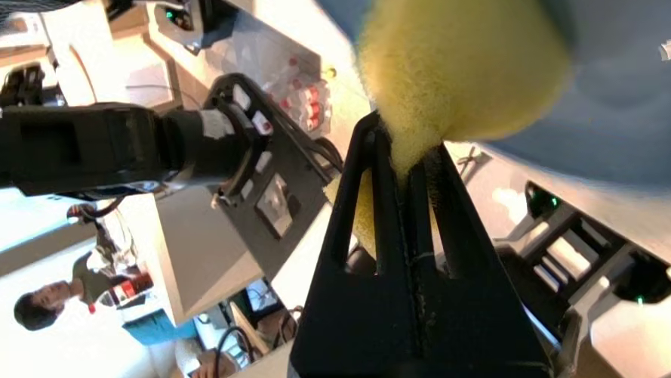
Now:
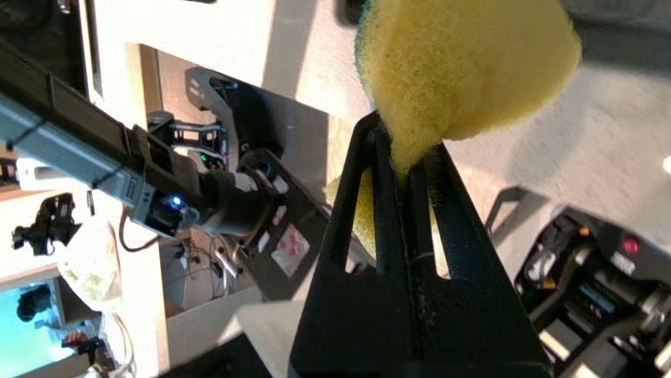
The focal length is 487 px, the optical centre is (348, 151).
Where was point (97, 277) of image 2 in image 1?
hidden
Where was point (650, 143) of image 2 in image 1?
out of view
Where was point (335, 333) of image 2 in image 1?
on the gripper
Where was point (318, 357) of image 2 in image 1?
on the gripper
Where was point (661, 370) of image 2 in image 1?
out of view
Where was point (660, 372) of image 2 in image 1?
out of view
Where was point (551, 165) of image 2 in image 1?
out of view
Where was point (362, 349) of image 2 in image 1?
on the gripper
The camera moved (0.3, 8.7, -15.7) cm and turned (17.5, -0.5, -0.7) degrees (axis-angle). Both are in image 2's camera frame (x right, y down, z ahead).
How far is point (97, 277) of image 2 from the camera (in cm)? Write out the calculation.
Match in image 1: hidden, so can't triangulate
Depth: about 159.3 cm
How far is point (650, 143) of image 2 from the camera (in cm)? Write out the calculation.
Match in image 1: out of view, so can't triangulate
Depth: about 30.1 cm
